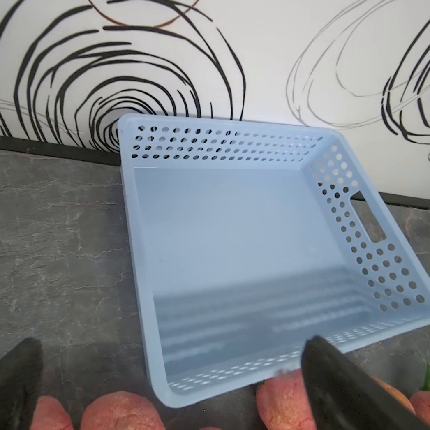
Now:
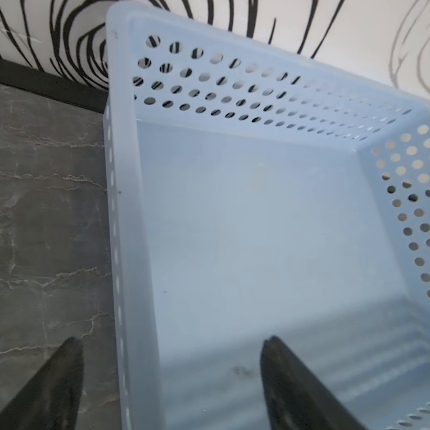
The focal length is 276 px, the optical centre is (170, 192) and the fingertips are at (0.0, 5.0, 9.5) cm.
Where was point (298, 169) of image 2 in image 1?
[252, 185]
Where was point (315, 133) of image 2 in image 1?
[261, 160]
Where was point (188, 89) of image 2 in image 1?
[166, 146]
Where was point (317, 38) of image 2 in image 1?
[239, 108]
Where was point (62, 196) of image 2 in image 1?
[101, 212]
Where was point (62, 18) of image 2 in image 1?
[95, 120]
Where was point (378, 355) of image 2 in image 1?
[319, 303]
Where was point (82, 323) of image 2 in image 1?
[116, 276]
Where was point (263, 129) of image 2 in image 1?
[224, 162]
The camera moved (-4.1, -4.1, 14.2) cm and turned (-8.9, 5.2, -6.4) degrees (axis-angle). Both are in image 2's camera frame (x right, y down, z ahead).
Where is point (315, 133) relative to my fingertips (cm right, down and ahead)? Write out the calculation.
In image 1: (261, 160)
Lens distortion: small
With the camera's turn undone = (261, 160) rotated by (8.9, -5.2, 6.4) degrees = (241, 126)
Shift in x = 241 - 315 = -74 px
Pixels from centre = 241 - 170 = 71 px
Depth = (focal length * move right - pixels from centre * move ahead) / shift = (276 * (-4.1) - 71 * 14.2) / (-74) = (-1131.6 - 1008.2) / (-74) = -2139.8 / (-74) = 28.9 cm
Right of the camera: about 15.2 cm
Down from the camera: about -5.8 cm
Offset = (right, down, depth) - fingertips = (15.2, -5.8, 28.9) - (0.0, 5.0, 9.5) = (15.2, -10.8, 19.4) cm
Between the fingers? no
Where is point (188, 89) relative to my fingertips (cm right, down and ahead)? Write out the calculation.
In image 1: (166, 146)
Lens distortion: small
With the camera's turn undone = (166, 146) rotated by (8.9, -5.2, 6.4) degrees = (148, 99)
Shift in x = 148 - 188 = -40 px
Pixels from centre = 148 - 170 = -22 px
Depth = (focal length * move right - pixels from centre * move ahead) / shift = (276 * (-4.1) - (-22) * 14.2) / (-40) = (-1131.6 - (-312.4)) / (-40) = -819.2 / (-40) = 20.5 cm
Right of the camera: about 1.3 cm
Down from the camera: about -7.1 cm
Offset = (right, down, depth) - fingertips = (1.3, -7.1, 20.5) - (0.0, 5.0, 9.5) = (1.3, -12.1, 11.0) cm
Between the fingers? no
